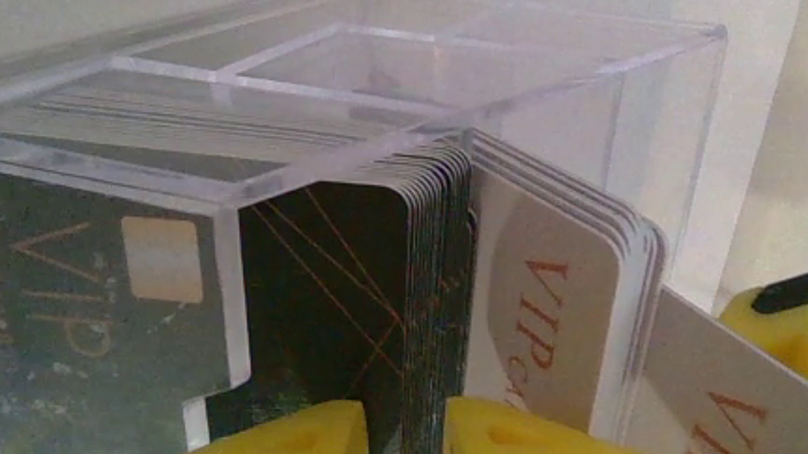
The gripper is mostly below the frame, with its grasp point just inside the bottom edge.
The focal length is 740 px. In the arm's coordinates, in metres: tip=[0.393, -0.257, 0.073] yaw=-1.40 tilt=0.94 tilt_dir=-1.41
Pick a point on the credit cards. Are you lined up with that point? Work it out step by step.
Credit cards: pixel (427, 275)
Going straight down, the gripper lands at: (400, 432)
Offset right in the image ≈ 0.007 m
Offset up in the image ≈ 0.020 m
Image right, in the arm's axes = (cos(yaw), sin(yaw)) = (cos(-1.40), sin(-1.40)) = (0.170, -0.985)
Image up, in the arm's axes = (-sin(yaw), cos(yaw)) = (0.985, 0.170)
Move = offset right · image right + offset up · image up = 0.007 · (0.170, -0.985) + 0.020 · (0.985, 0.170) = (0.021, -0.003) m
Goal = tip + move = (0.393, -0.257) + (0.021, -0.003) = (0.414, -0.260) m
Distance to move = √(0.021² + (-0.003)²) = 0.021 m
Lined up (within 0.02 m)? 0.021 ≥ 0.02, so no
